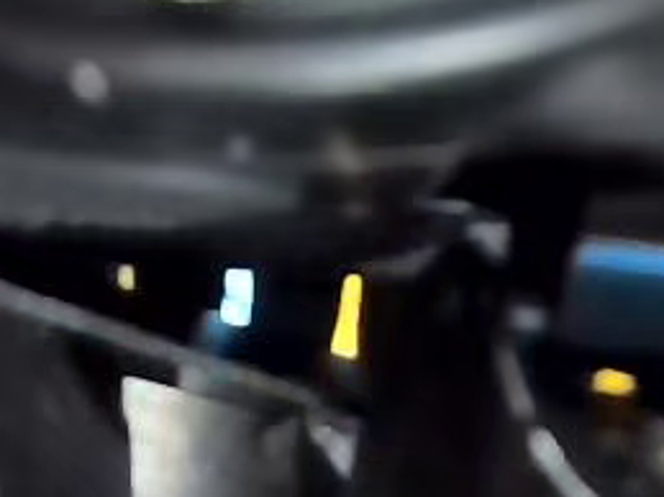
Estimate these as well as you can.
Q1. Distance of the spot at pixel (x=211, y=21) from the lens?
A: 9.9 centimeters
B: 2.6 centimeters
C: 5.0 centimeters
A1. C: 5.0 centimeters

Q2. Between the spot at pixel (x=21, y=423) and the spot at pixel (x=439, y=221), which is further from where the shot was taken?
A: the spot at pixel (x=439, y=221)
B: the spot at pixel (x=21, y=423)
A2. B: the spot at pixel (x=21, y=423)

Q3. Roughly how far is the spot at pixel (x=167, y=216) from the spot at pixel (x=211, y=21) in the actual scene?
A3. 1.7 centimeters

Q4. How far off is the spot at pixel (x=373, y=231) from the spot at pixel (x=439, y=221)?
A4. 0.5 centimeters

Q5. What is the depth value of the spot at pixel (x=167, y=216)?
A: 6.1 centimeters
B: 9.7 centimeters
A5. A: 6.1 centimeters

